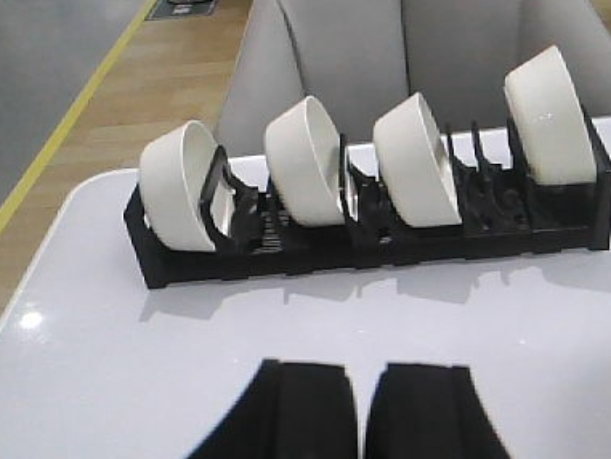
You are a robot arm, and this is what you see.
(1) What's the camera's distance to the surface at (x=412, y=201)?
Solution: approximately 62.6 centimeters
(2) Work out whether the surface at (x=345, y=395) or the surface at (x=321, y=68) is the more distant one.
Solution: the surface at (x=321, y=68)
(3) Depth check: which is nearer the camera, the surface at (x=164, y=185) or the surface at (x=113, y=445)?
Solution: the surface at (x=113, y=445)
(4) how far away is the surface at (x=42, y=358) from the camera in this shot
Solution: approximately 64.6 centimeters
